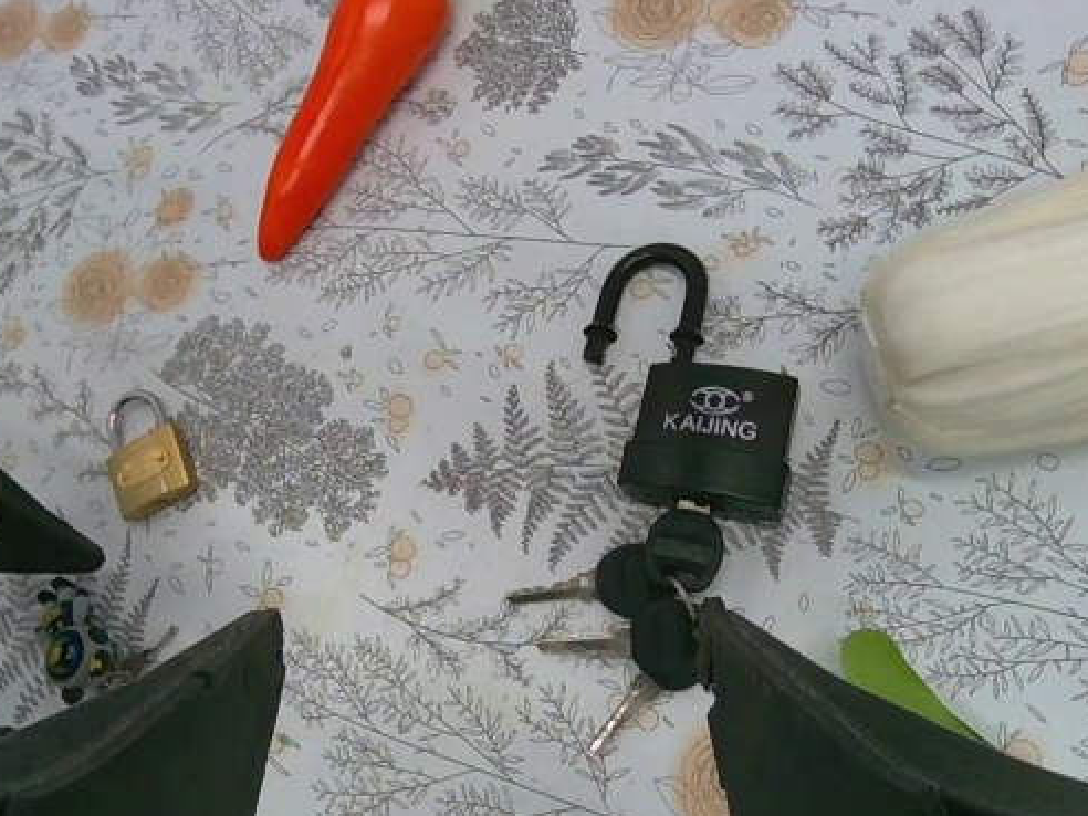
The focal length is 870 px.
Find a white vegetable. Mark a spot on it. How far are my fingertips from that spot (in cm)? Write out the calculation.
Where the fingertips would meet: pixel (490, 630), depth ≈ 14.9 cm
White vegetable: pixel (1040, 321), depth ≈ 23.0 cm
Ahead = object depth - fingertip depth = 23.0 - 14.9 = 8.1 cm
Right of the fingertips ≈ 14.6 cm
Down from the fingertips ≈ -7.2 cm
Total distance = sqrt(ahead^2 + right^2 + down^2) = sqrt(8.1^2 + 14.6^2 + (-7.2)^2) = 18.2 cm
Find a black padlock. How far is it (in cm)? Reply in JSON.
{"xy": [710, 441], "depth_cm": 29.4}
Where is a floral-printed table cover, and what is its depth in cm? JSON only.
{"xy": [58, 144], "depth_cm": 44.8}
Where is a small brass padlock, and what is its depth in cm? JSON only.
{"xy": [151, 469], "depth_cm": 37.8}
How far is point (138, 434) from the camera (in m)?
0.40
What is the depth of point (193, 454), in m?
0.39
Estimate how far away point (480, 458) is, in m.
0.35
